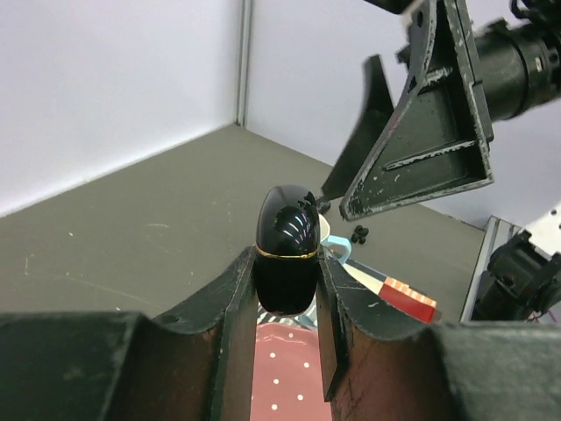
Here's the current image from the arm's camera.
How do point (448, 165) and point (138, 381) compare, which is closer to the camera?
point (138, 381)
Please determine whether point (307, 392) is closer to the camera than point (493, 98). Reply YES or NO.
NO
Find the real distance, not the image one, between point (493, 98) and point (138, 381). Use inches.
~9.7 inches
